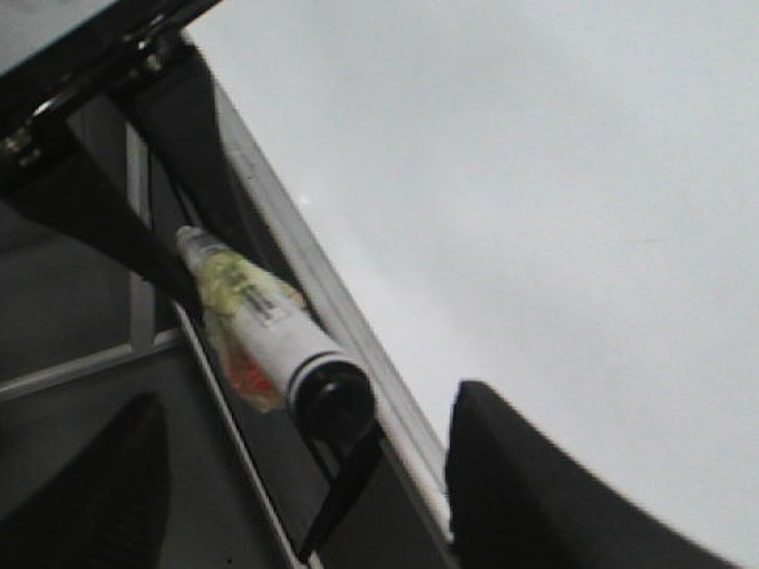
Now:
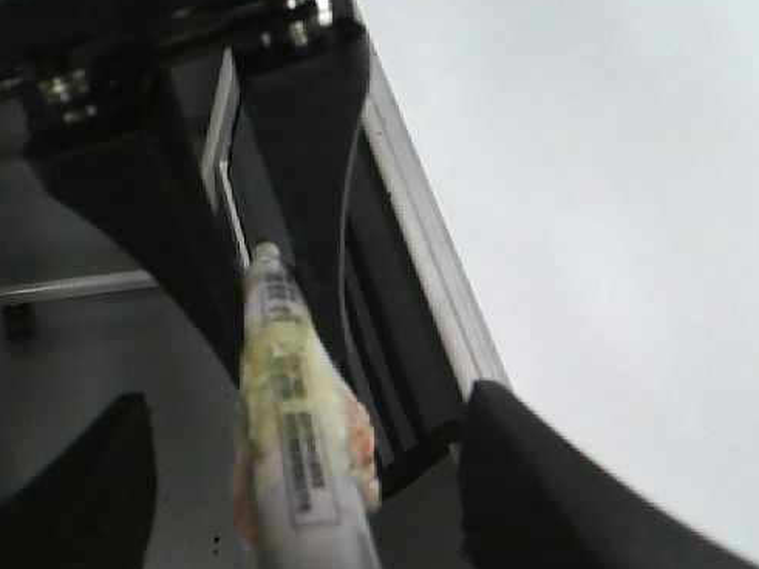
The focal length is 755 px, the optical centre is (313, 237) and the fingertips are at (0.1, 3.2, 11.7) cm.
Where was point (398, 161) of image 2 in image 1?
[270, 197]
